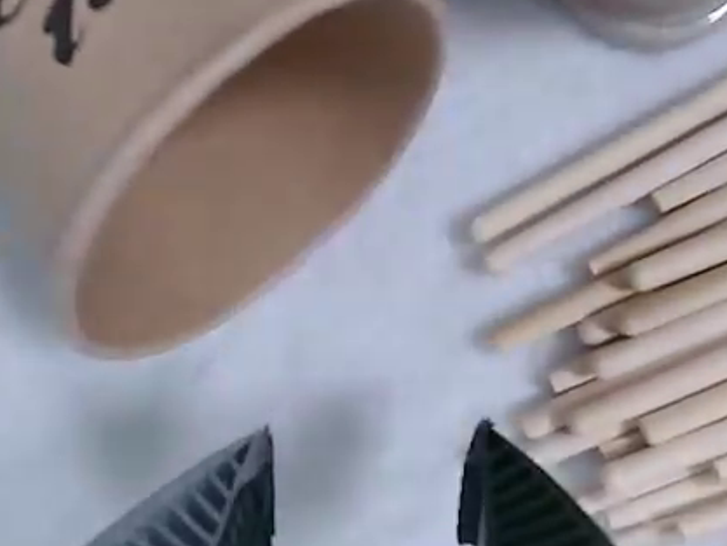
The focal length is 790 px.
Operator: is the surface at [2, 100] more distant from the lens than the surface at [231, 328]
Robot: no
Operator: depth of the surface at [163, 475]
No need to be exact. Write numbers in words.
Robot: sixteen centimetres
Operator: What is the Euclidean distance between the surface at [2, 100] and the surface at [231, 328]? No need to be exact. Write numbers in words.
Robot: seven centimetres
Operator: camera to the surface at [147, 197] distance pls
No need to be exact. Write numbers in words.
Robot: fifteen centimetres
Operator: What is the Euclidean distance between the surface at [163, 475] and the surface at [703, 117]? No need to be exact. Write numbers in words.
Robot: twelve centimetres
Operator: What depth does the camera see the surface at [236, 39] at? No need to be exact. Write numbers in words.
Robot: nine centimetres
